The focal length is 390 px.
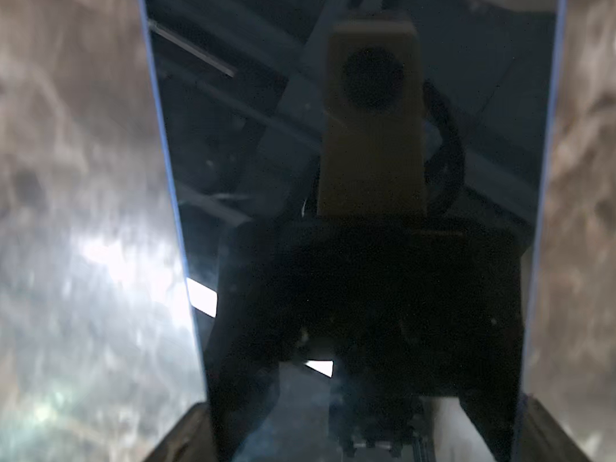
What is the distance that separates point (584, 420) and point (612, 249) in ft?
0.145

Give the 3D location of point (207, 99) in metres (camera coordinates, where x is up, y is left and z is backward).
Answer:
(0.025, 0.019, -0.079)

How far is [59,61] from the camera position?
84mm

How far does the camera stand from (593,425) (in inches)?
3.64

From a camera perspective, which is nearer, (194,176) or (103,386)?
(194,176)

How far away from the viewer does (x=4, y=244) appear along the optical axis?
10.0cm

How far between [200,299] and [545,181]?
0.262ft

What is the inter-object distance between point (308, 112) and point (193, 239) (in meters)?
0.037

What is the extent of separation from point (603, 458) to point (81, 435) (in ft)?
0.454

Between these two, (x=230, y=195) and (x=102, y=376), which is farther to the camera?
(x=102, y=376)

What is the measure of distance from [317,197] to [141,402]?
0.072 meters

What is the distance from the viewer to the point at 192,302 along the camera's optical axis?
9.6 centimetres

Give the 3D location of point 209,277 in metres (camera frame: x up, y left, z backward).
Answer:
(-0.009, 0.021, -0.091)

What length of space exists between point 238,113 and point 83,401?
8.3 cm

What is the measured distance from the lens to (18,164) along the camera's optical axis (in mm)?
93

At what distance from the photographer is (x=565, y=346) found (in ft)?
0.284

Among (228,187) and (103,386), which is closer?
(228,187)

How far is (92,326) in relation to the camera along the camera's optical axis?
104 mm

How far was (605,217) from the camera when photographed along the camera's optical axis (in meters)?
0.075

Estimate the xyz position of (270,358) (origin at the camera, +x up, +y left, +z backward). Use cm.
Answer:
(-2.6, 0.7, -8.9)

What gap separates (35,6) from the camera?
0.081 metres
